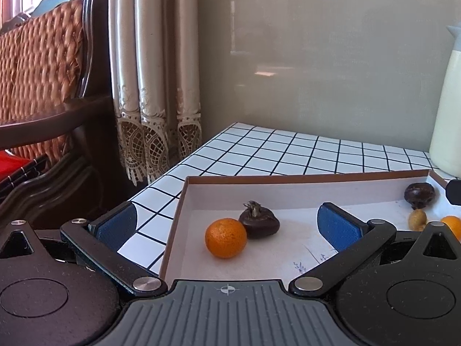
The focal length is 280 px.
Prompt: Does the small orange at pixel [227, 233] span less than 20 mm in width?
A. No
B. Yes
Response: A.

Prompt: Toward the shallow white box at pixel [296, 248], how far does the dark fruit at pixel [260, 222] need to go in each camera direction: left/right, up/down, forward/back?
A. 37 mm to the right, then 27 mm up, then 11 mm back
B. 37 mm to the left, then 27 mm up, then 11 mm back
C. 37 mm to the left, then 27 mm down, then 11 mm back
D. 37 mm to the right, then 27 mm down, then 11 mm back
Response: D.

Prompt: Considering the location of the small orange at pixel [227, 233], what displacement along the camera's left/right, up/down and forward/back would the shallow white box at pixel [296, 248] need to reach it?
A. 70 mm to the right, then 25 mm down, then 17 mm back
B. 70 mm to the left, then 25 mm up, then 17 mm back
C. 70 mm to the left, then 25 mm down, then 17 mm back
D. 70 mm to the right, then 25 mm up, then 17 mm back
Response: B.

